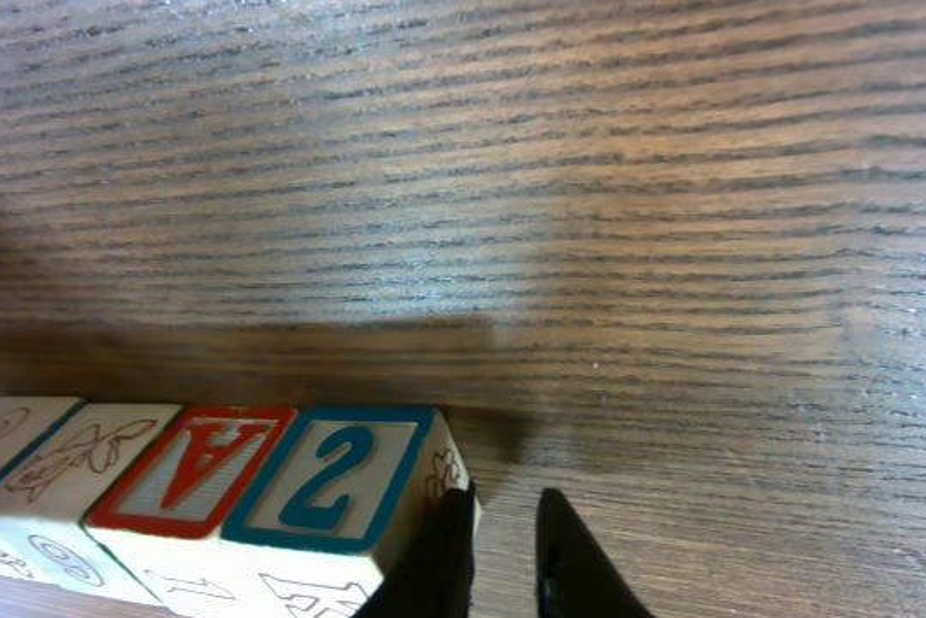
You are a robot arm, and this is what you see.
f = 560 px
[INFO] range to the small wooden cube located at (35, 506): 10 cm
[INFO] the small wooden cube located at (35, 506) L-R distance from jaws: 8 cm left
